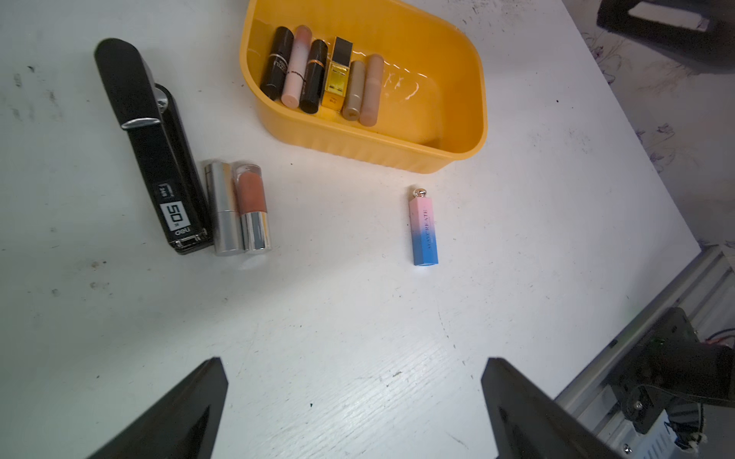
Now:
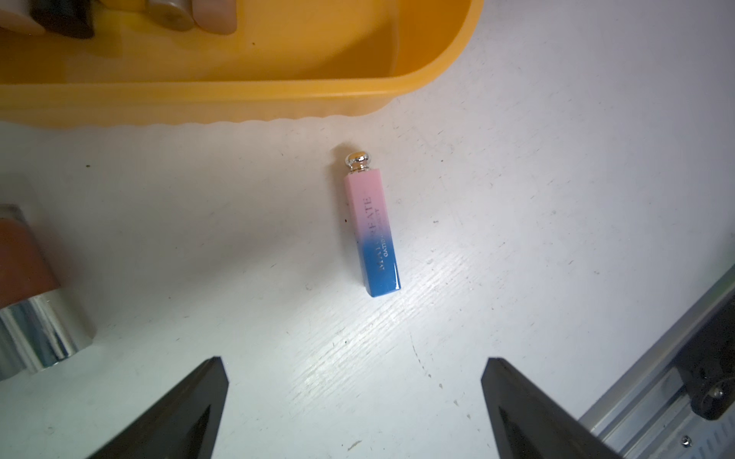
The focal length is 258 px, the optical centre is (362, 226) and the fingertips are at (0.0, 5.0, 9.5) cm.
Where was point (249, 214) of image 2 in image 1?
[360, 207]
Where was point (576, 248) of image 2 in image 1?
[534, 278]
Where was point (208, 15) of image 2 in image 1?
[366, 117]
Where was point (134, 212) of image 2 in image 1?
[306, 191]
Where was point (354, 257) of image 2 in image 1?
[409, 246]
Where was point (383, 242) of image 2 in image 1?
[431, 234]
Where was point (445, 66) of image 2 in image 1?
[471, 155]
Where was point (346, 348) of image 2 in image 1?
[399, 300]
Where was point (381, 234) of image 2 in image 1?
[430, 230]
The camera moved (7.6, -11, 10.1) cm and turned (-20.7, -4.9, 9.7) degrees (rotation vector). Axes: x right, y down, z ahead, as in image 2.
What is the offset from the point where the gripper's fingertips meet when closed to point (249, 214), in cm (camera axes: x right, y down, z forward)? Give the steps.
Match in image 1: (360, 207)
Lens distortion: small
With the camera's turn undone = (360, 207) rotated by (20.7, 4.9, -9.7) degrees = (371, 105)
Shift in x = 371 - 249 = 122 px
Pixels from centre = 371 - 362 = 9 px
Depth = (focal length * move right - pixels from centre * move ahead) / shift = (258 * 7.6 - 9 * 10.1) / 122 = (1960.8 - 90.9) / 122 = 1869.9 / 122 = 15.3 cm
Right of the camera = (x - centre x) * depth / focal length = (249 - 362) * 15.3 / 258 = -6.7 cm
Down from the camera = (y - centre y) * depth / focal length = (214 - 226) * 15.3 / 258 = -0.7 cm
From the fingertips = (right, down, depth) - fingertips = (-6.7, -0.7, 15.3) - (0.0, 5.0, 9.5) = (-6.7, -5.7, 5.8) cm
Between the fingers? no
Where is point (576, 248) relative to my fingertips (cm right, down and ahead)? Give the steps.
Match in image 1: (534, 278)
Lens distortion: small
With the camera's turn undone = (534, 278) rotated by (20.7, 4.9, -9.7) degrees = (569, 150)
Shift in y = 150 - 248 = -98 px
Pixels from centre = 150 - 226 = -76 px
Depth = (focal length * move down - pixels from centre * move ahead) / shift = (258 * (-11) - (-76) * 10.1) / (-98) = (-2838 - (-767.6)) / (-98) = -2070.4 / (-98) = 21.1 cm
Right of the camera = (x - centre x) * depth / focal length = (576 - 362) * 21.1 / 258 = 17.5 cm
Down from the camera = (y - centre y) * depth / focal length = (248 - 226) * 21.1 / 258 = 1.8 cm
From the fingertips = (right, down, depth) - fingertips = (17.5, 1.8, 21.1) - (0.0, 5.0, 9.5) = (17.5, -3.2, 11.6) cm
Between the fingers? no
